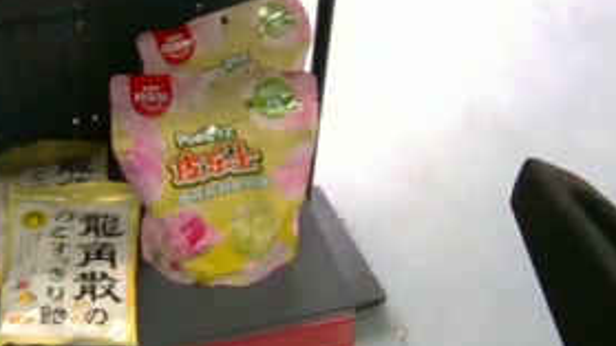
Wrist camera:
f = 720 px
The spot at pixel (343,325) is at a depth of 70 centimetres.
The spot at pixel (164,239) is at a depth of 66 centimetres.
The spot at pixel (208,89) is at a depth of 61 centimetres.
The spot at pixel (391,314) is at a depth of 136 centimetres.
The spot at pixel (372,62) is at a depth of 185 centimetres.
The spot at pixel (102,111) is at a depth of 80 centimetres.
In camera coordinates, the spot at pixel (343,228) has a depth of 144 centimetres.
